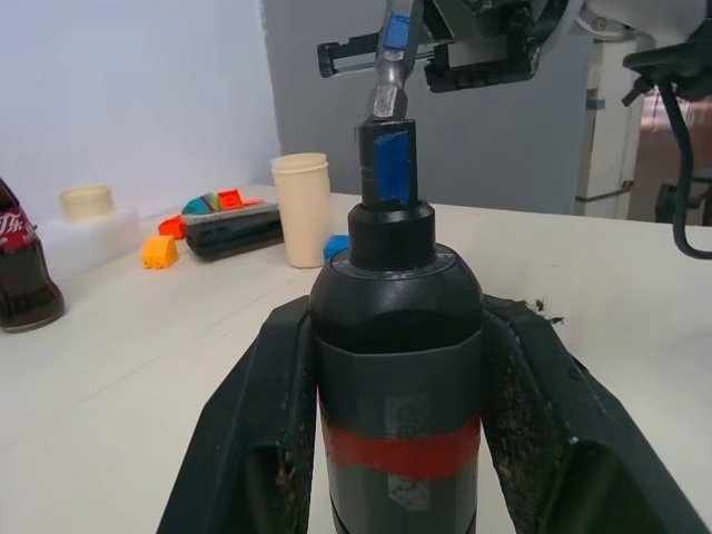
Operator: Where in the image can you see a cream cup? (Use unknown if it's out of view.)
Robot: x=303, y=207
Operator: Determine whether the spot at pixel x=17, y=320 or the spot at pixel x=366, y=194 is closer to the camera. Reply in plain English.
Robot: The spot at pixel x=366, y=194 is nearer the lens.
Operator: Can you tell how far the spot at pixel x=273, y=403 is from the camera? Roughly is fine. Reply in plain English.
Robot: I'd estimate 6 cm.
